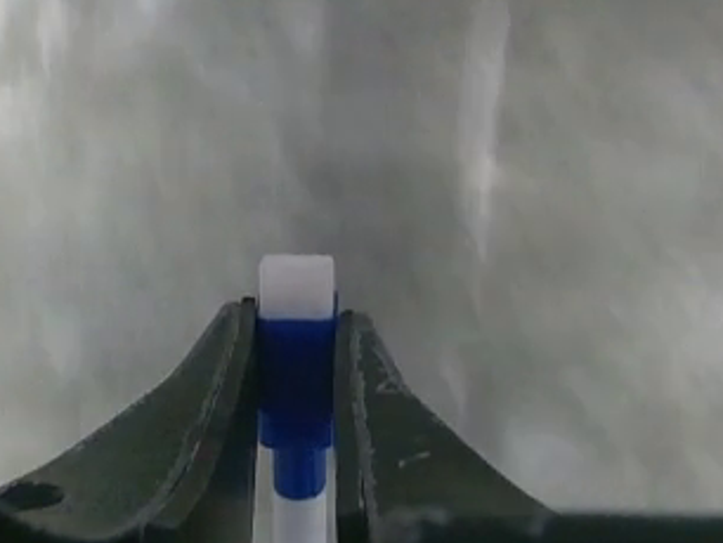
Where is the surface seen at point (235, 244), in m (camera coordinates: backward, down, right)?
(-0.185, -0.006, -0.025)

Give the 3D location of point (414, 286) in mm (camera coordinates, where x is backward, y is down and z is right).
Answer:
(-199, 3, 11)

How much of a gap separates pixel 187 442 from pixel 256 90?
101mm

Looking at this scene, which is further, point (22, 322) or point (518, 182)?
point (518, 182)

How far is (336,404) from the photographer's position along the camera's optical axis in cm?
10.6

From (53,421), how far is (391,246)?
0.252 ft

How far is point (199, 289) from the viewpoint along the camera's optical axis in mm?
185

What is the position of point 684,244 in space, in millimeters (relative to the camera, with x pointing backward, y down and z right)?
(-217, -7, 75)

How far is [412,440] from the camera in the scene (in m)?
0.093

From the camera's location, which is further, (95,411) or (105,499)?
(95,411)

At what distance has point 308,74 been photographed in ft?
0.591

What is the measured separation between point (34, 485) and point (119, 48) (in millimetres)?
109

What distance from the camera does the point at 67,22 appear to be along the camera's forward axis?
165 millimetres

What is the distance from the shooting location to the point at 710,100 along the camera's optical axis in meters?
0.209

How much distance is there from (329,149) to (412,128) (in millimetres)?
18

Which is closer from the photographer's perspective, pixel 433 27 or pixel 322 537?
pixel 322 537

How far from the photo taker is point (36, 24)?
163 mm

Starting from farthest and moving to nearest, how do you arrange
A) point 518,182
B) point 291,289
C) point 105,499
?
point 518,182 → point 291,289 → point 105,499

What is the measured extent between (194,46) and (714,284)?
134 mm

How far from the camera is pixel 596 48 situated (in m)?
0.197

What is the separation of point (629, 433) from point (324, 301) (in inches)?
4.61

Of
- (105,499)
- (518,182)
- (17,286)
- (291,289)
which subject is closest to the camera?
(105,499)

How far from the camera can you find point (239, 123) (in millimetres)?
179
